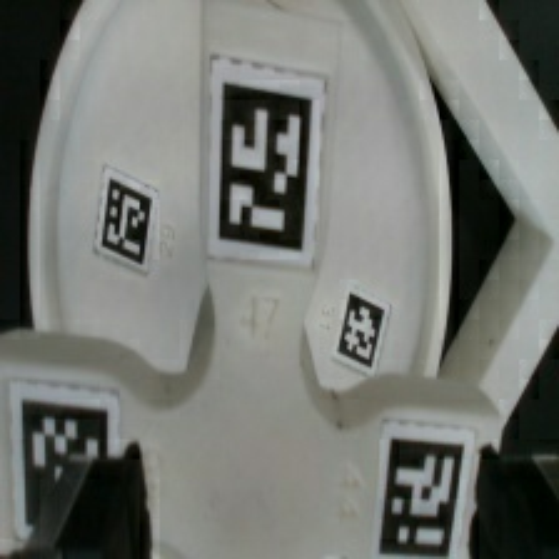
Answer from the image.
Which object lies further away from the lens, the spot at <415, 360> or the spot at <333, 510>?
[a] the spot at <333, 510>
[b] the spot at <415, 360>
[b] the spot at <415, 360>
What's the depth of the spot at <368, 373> in this frame?
[a] 0.078 meters
[b] 0.131 meters
[c] 0.047 meters
[d] 0.218 meters
[d] 0.218 meters
How far from the camera would you say the spot at <26, 38> is?
[a] 0.365 meters
[b] 0.183 meters
[c] 0.092 meters
[d] 0.725 meters
[b] 0.183 meters
Based on this photo, what's the distance between the spot at <368, 373> and the spot at <26, 38>?
[a] 0.091 meters
[b] 0.133 meters
[c] 0.282 meters
[d] 0.194 meters
[d] 0.194 meters
Can you tell how far the spot at <517, 410> is from the camera?
[a] 0.382 meters
[b] 0.232 meters
[b] 0.232 meters
Which one is deeper in the image, the spot at <200, 525> or the spot at <502, 36>?
[a] the spot at <502, 36>
[b] the spot at <200, 525>
[a] the spot at <502, 36>
